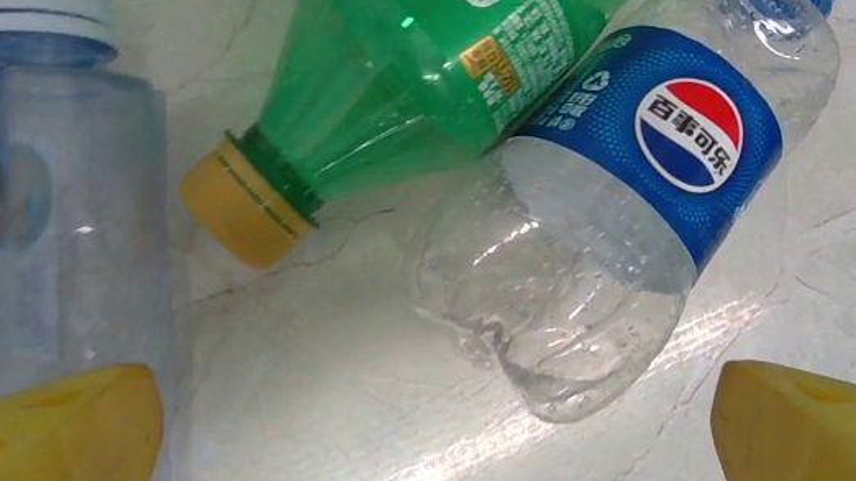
Q1. Scanning the photo from top to bottom, which of the blue-labelled bottle at 564,255 or the green bottle at 433,30 would you reach last?
(A) the blue-labelled bottle
(B) the green bottle
A1. (A) the blue-labelled bottle

Q2. Hit the blue-labelled bottle at 564,255 from its right side, as seen in the image: would it move toward the picture's middle?
(A) no
(B) yes
A2. (B) yes

Q3. If the blue-labelled bottle at 564,255 is going to bump into the green bottle at 433,30 by moving sideways, it has to move which way in the picture, left or right?
(A) left
(B) right
A3. (A) left

Q4. Using screen coordinates where y increases downward, is the dy needed to move a cursor from the green bottle at 433,30 to the blue-labelled bottle at 564,255 positive or negative?
(A) negative
(B) positive
A4. (B) positive

